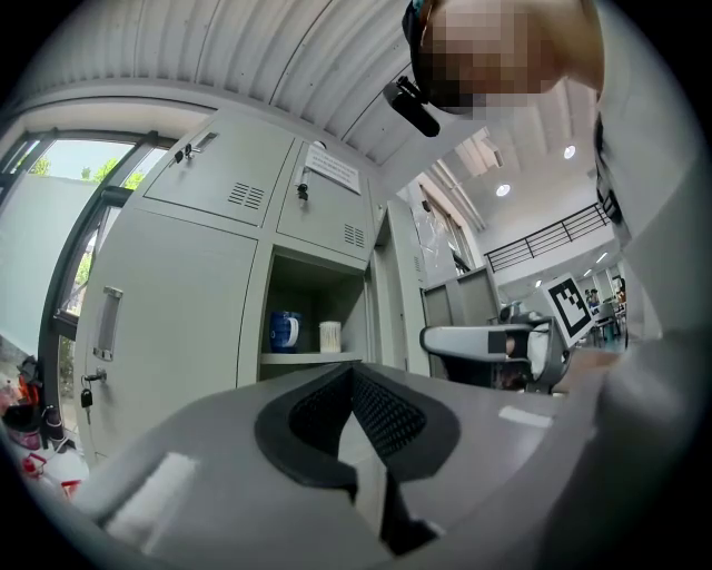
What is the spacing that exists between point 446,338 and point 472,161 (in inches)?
217.43

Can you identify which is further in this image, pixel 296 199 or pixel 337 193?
pixel 337 193

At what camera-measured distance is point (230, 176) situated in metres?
0.289

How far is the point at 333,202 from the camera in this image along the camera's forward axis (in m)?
0.460

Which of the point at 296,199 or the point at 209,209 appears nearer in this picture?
the point at 209,209

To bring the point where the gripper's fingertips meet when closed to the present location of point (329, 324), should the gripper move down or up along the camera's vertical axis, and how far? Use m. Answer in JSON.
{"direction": "down", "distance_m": 0.051}

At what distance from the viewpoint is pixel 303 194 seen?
374 mm

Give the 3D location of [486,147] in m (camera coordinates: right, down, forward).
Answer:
(3.365, -3.423, 2.883)

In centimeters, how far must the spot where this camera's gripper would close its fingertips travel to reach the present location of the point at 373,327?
29.9

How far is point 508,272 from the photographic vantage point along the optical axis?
4491 millimetres

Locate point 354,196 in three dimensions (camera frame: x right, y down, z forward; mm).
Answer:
(2, -291, 532)

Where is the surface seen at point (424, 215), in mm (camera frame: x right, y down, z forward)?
(428, -407, 935)

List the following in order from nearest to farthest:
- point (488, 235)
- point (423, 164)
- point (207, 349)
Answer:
point (207, 349), point (423, 164), point (488, 235)

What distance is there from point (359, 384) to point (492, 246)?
7066mm

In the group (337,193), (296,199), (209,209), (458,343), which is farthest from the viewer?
(337,193)

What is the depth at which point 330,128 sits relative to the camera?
47.36 inches

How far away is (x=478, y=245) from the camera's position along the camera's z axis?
17.081 ft

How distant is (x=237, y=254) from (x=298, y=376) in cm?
27.1

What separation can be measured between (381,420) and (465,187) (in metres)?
6.032

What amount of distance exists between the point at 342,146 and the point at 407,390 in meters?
1.819

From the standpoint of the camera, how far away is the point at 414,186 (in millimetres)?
2536

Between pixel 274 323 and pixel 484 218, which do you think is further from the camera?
pixel 484 218

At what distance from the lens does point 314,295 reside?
65.9 centimetres

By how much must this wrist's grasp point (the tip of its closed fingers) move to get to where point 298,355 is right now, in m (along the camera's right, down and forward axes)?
(-0.111, 0.085, 0.184)

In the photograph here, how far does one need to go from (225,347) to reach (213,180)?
0.336 m

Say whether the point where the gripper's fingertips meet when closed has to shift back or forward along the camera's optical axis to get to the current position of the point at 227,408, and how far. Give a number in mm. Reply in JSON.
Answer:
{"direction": "back", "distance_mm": 60}

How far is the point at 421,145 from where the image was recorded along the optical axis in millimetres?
1183
